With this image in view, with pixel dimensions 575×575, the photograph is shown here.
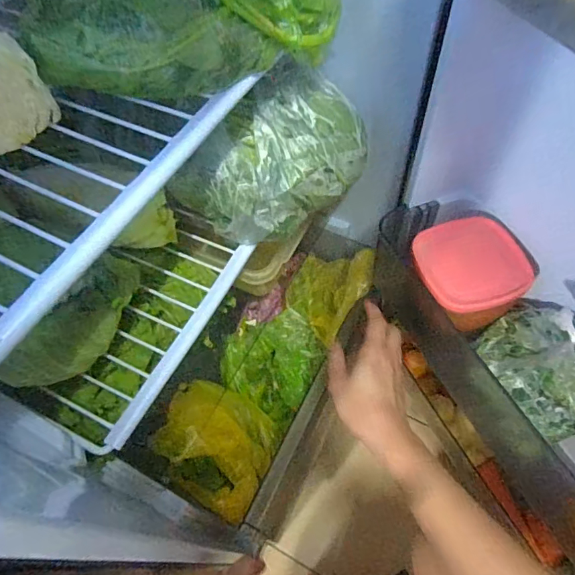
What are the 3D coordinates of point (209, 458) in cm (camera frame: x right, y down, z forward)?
(-9.0, 19.7, 52.1)

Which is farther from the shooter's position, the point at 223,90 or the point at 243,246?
the point at 243,246

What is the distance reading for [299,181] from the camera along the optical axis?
1.386 ft

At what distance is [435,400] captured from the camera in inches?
25.44

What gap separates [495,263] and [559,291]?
0.068 m

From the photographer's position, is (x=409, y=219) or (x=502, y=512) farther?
(x=502, y=512)

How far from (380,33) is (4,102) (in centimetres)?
32.8

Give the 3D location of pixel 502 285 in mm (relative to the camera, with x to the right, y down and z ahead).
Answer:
(208, -2, 431)

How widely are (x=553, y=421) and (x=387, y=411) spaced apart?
0.518ft

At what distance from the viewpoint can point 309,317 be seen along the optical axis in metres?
0.680

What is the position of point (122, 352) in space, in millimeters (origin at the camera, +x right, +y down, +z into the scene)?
(-164, 64, 453)

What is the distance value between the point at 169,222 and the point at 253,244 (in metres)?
0.087

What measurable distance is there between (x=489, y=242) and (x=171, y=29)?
1.133ft

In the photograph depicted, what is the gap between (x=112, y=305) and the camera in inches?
14.24

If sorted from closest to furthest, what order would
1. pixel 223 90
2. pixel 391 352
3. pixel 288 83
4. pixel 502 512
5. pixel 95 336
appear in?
pixel 223 90
pixel 95 336
pixel 288 83
pixel 391 352
pixel 502 512

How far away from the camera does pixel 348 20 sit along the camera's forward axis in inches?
17.12

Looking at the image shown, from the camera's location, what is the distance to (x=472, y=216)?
1.596 feet

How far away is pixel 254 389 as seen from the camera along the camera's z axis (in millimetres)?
616

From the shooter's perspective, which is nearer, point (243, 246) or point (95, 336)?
point (95, 336)

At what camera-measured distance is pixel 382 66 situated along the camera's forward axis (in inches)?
18.24

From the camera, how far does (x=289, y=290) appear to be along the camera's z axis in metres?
0.700

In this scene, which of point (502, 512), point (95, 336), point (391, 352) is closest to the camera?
point (95, 336)

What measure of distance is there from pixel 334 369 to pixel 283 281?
272mm
